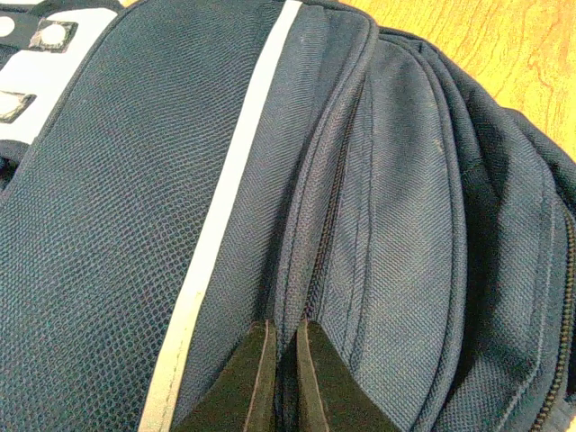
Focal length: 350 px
closer: the spot at pixel [510, 58] or the spot at pixel [317, 209] = spot at pixel [317, 209]
closer: the spot at pixel [71, 13] or the spot at pixel [188, 22] = spot at pixel [188, 22]
closer: the spot at pixel [545, 56] or the spot at pixel [106, 400] = spot at pixel [106, 400]
range the zip seen at [328, 225] to the spot at pixel [545, 56] (cm) = 26.7
the zip seen at [328, 225] depth (from camera) (cm) = 12.2
